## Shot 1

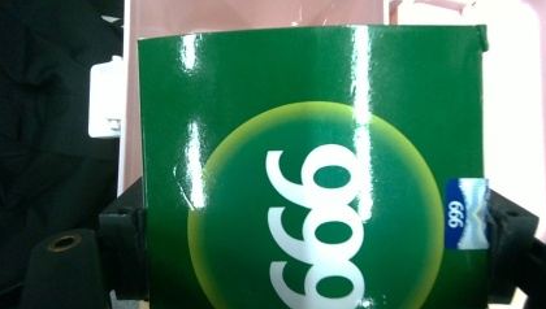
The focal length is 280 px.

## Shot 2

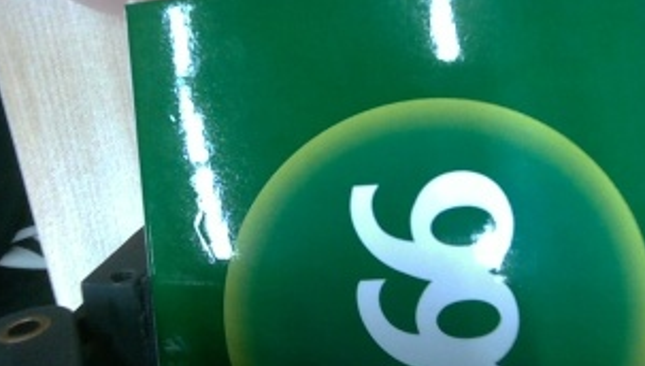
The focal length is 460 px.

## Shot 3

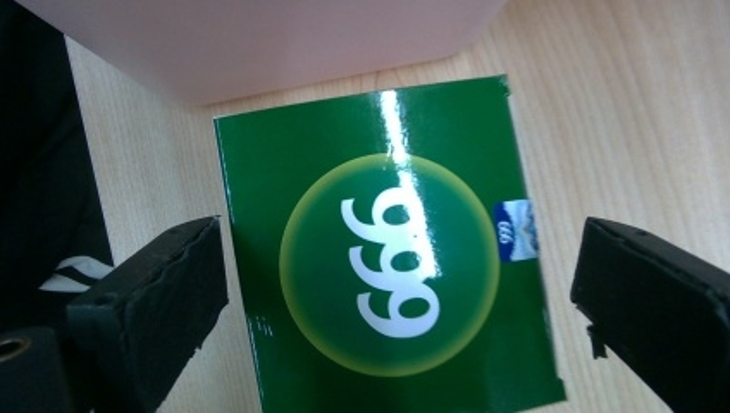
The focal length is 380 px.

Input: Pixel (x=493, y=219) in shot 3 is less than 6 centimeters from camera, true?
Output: nope
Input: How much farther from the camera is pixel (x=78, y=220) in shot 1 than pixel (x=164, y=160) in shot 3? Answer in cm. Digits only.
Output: 11.6
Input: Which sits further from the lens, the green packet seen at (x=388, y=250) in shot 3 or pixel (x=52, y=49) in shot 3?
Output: pixel (x=52, y=49) in shot 3
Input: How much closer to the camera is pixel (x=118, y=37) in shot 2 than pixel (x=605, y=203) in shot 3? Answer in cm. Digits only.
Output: 3.5
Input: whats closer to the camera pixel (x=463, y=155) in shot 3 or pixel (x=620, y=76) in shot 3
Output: pixel (x=463, y=155) in shot 3
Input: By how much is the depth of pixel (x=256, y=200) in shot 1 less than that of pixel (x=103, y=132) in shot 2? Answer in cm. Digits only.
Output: 7.8
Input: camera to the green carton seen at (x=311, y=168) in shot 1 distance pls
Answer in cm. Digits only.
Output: 6.4
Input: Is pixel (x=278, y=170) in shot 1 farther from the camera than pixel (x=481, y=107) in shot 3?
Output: nope
